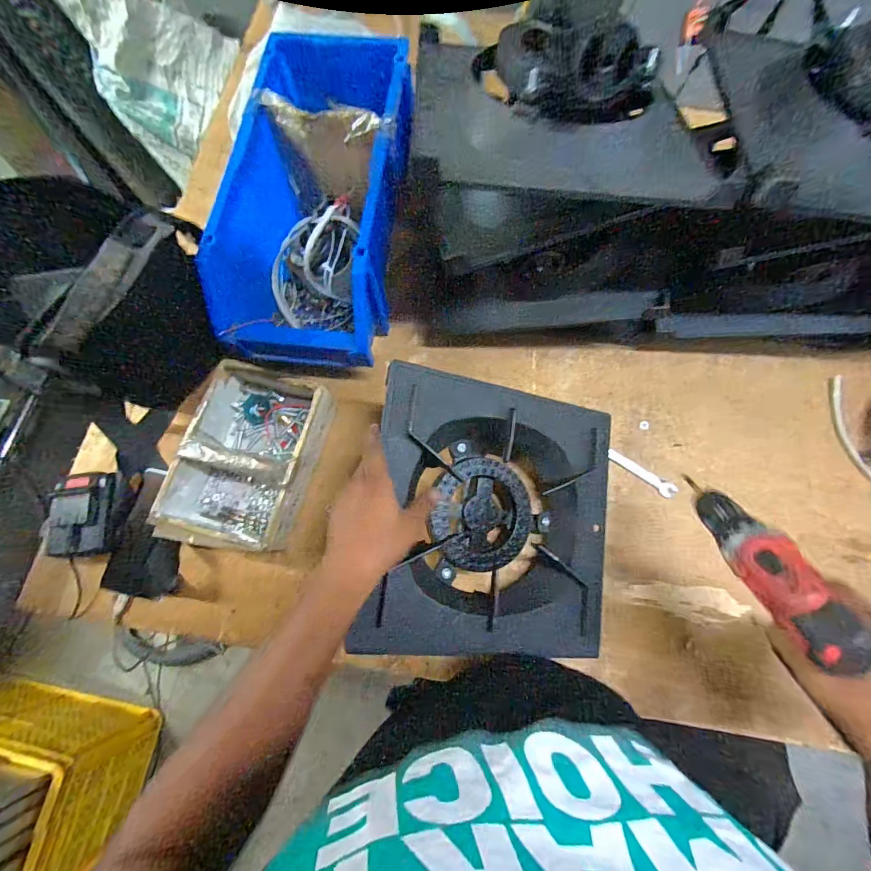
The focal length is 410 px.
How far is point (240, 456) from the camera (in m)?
0.490
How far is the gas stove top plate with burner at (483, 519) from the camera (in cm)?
47.9
